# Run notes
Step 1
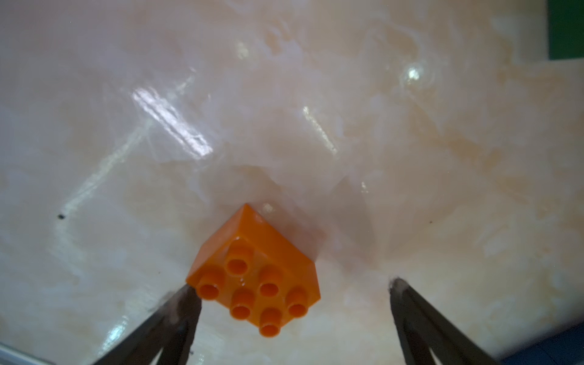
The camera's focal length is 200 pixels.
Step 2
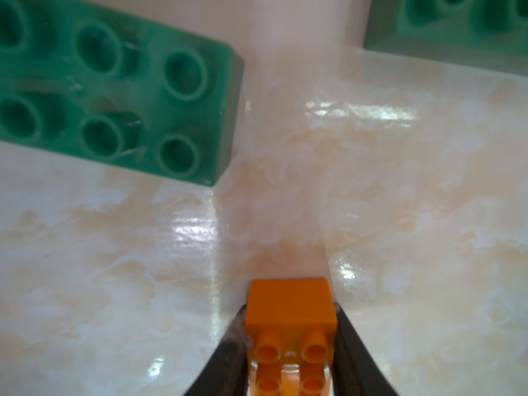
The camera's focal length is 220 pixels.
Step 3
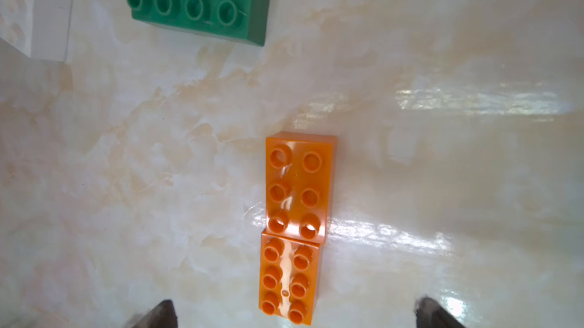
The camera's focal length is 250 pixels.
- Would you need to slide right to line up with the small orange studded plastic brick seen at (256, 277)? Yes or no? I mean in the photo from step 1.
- No.
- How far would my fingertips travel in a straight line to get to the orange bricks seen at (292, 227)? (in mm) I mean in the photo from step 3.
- Around 39 mm.
